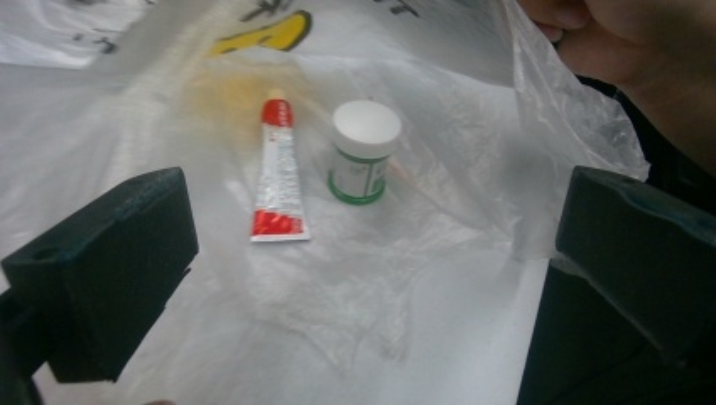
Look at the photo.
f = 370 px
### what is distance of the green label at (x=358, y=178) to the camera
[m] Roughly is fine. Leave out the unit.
0.23

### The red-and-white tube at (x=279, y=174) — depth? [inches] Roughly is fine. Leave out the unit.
9

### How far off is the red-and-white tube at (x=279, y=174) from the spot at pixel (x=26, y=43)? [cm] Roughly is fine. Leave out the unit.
22

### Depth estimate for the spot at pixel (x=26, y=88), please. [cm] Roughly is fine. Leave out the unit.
25

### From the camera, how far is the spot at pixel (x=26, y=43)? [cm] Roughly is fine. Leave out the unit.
27

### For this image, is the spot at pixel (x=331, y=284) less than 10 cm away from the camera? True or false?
False

